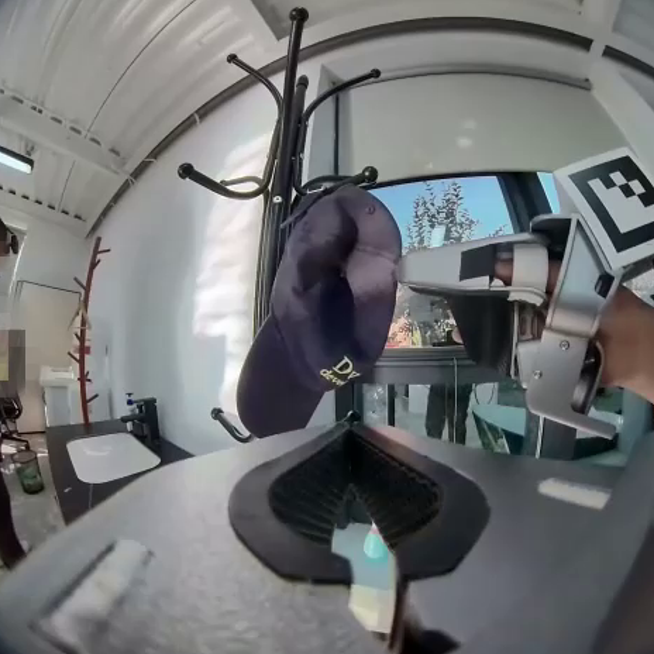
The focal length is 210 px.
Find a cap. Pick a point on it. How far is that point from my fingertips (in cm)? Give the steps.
Where the fingertips would meet: at (359, 420), depth ≈ 11.0 cm
Cap: at (322, 337), depth ≈ 17.4 cm
Forward = object depth - fingertip depth = 17.4 - 11.0 = 6.4 cm
Right of the fingertips ≈ -2.7 cm
Down from the fingertips ≈ -4.1 cm
Total distance = √(forward² + right² + down²) = √(6.4² + (-2.7)² + (-4.1)²) = 8.1 cm
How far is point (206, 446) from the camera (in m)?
0.585
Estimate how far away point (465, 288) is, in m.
0.125
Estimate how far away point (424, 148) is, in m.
0.649
